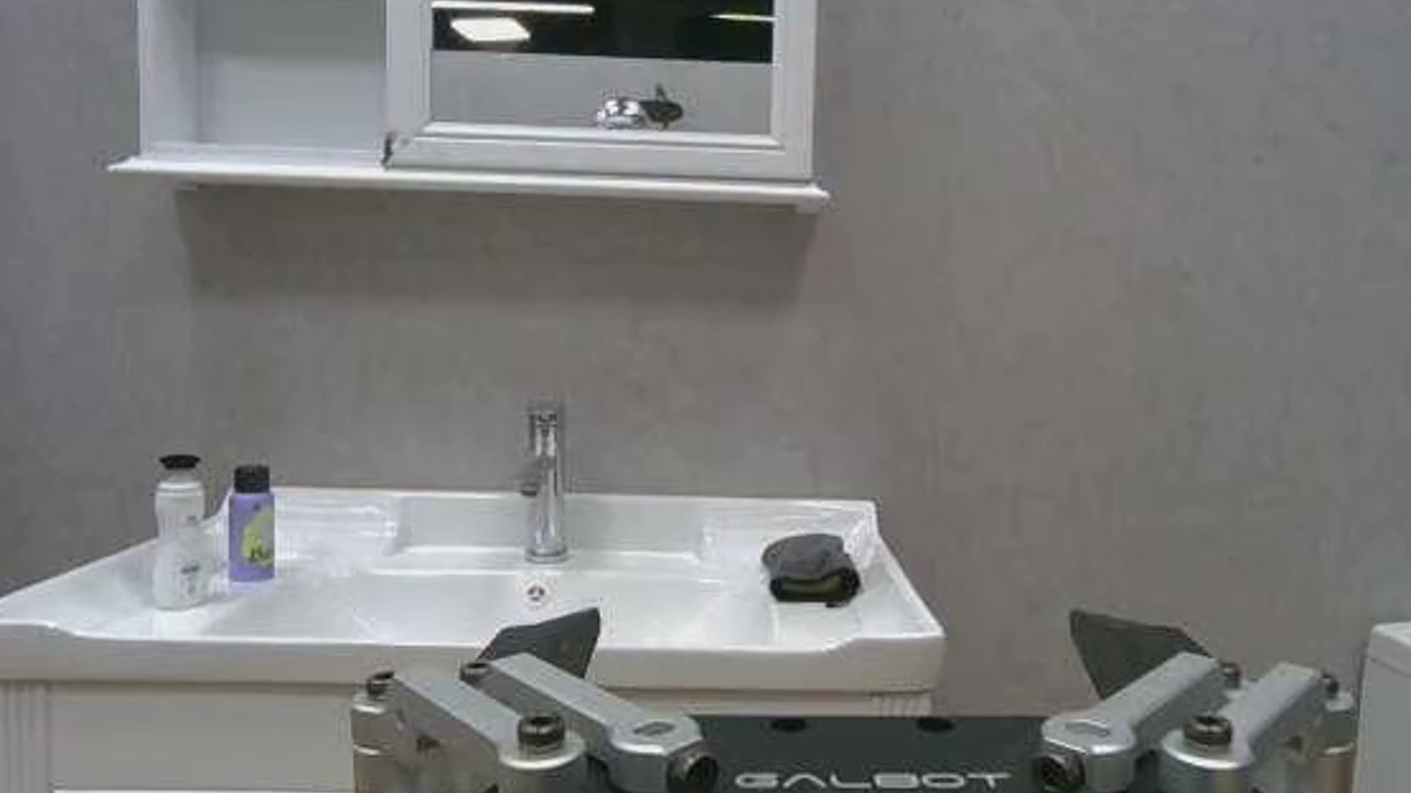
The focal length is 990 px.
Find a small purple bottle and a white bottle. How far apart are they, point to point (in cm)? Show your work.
Small purple bottle: pixel (250, 522), depth ≈ 103.4 cm
White bottle: pixel (179, 532), depth ≈ 92.3 cm
Offset across the image ≈ 0.8 cm
Depth offset = 103.4 − 92.3 = 11.1 cm
Straight-line distance = √(offset across the image² + depth offset²) = √(0.8² + 11.1²) = 11.1 cm
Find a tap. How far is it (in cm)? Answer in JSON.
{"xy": [542, 479], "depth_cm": 115.2}
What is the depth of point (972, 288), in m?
1.25
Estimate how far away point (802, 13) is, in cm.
109.8
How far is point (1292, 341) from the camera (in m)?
1.27
